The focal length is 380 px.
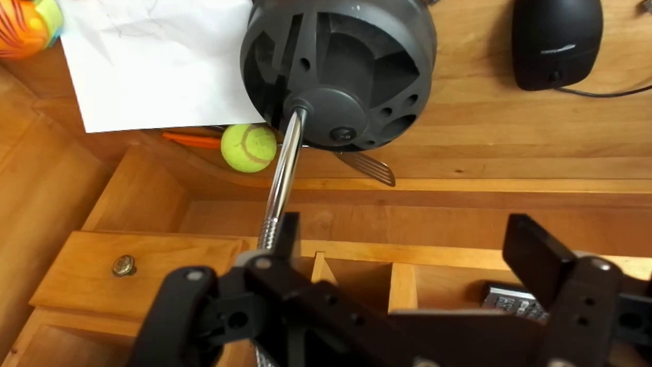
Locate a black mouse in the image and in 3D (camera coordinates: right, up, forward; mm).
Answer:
[558, 42], at (171, 104, 280)

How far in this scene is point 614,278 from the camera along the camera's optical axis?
10.7 cm

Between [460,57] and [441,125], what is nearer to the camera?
[460,57]

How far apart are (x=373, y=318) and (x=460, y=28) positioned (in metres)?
0.300

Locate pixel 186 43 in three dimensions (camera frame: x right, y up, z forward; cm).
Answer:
(-13.7, 13.8, 37.6)

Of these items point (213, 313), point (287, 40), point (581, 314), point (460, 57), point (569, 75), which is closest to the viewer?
point (581, 314)

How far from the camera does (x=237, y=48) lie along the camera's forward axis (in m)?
0.372

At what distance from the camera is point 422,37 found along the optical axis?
288 millimetres

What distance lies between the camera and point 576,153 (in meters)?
0.413

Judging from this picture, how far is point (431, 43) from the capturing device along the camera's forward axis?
31.2 cm

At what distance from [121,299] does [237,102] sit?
8.91 inches

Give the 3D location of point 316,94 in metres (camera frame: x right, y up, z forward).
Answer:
(-0.007, 0.067, 0.287)

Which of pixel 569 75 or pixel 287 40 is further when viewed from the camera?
pixel 569 75

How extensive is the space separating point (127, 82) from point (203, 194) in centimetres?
23.5

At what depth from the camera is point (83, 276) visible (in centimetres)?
38.2

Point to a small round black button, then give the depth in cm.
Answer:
(342, 134), 31.1 cm

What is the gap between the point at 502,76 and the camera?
1.146 feet

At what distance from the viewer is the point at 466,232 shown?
49.3 cm

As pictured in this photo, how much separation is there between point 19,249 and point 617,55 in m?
0.662
